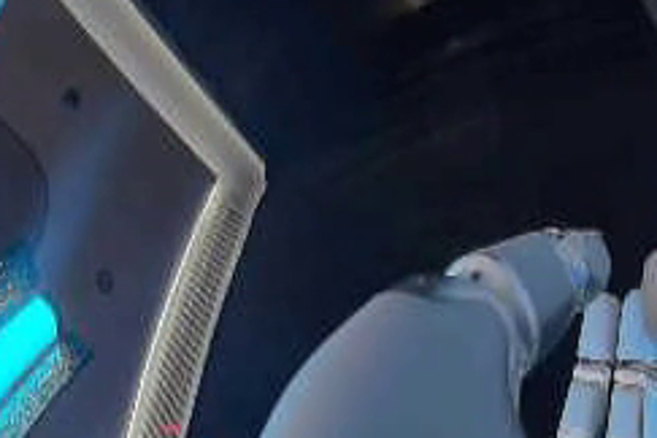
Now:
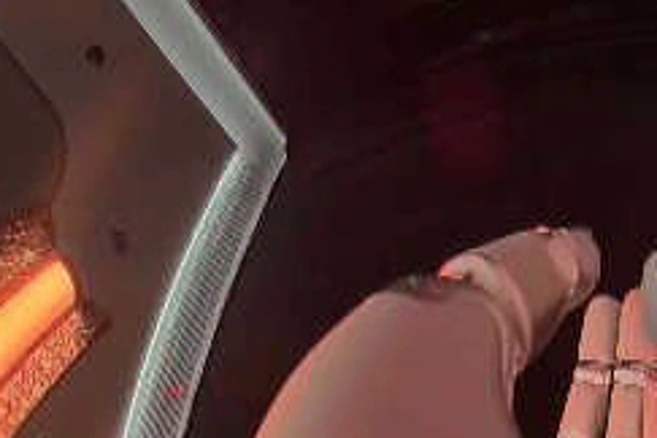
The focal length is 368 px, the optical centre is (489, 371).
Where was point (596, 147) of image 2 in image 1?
[569, 140]
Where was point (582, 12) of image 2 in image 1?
[550, 10]
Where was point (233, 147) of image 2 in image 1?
[213, 177]
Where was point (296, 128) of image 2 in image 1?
[274, 154]
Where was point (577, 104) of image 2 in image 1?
[549, 100]
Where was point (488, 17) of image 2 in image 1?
[457, 25]
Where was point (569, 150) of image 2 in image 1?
[543, 146]
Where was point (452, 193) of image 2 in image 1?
[431, 201]
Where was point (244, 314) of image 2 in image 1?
[233, 342]
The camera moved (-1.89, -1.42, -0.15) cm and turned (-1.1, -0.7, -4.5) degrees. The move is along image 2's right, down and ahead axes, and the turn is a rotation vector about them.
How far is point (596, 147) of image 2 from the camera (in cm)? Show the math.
Same point in image 1: (569, 140)
Lens distortion: too large to triangulate
Estimated depth ≈ 83.4 cm
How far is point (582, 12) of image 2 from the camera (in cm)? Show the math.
Same point in image 1: (550, 10)
Lens distortion: too large to triangulate
Estimated depth ≈ 99.5 cm
